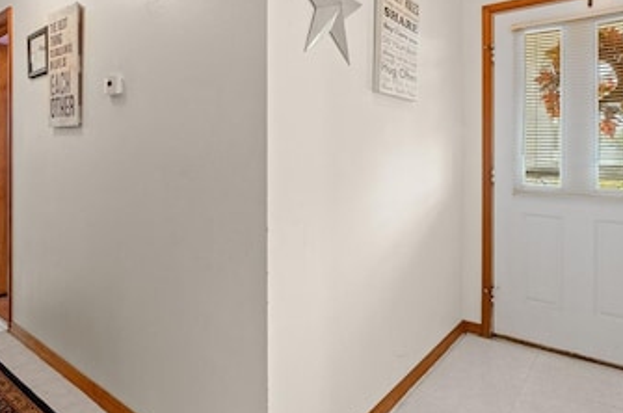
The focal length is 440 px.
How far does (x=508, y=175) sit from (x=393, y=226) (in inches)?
41.0

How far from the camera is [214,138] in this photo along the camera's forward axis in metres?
1.53

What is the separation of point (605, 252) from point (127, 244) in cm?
246

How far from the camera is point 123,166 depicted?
195 centimetres

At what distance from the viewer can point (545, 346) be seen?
2643 mm

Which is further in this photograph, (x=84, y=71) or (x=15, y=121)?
(x=15, y=121)

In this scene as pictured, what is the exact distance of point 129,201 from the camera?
6.35ft

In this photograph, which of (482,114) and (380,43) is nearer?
(380,43)

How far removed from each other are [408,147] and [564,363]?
1520mm

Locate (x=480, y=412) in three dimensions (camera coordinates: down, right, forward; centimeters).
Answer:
(92, 78, 209)

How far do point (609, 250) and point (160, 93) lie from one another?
2423mm

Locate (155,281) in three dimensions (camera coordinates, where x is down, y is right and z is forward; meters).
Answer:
(0.28, -0.62, 1.84)

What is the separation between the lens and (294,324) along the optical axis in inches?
60.7

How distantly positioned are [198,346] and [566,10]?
2.55 meters

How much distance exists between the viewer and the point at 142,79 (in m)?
1.81

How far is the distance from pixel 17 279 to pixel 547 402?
3.05 m

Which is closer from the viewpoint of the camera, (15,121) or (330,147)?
(330,147)

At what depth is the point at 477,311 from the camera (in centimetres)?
285

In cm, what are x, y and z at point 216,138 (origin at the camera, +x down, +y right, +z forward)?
(-25, -32, 152)

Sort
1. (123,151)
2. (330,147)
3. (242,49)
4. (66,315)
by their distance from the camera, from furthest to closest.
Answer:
(66,315) > (123,151) > (330,147) > (242,49)

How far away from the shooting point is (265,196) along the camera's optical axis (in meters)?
1.39

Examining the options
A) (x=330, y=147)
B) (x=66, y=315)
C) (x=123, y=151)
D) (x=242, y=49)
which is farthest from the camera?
(x=66, y=315)

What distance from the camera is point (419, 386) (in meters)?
2.33
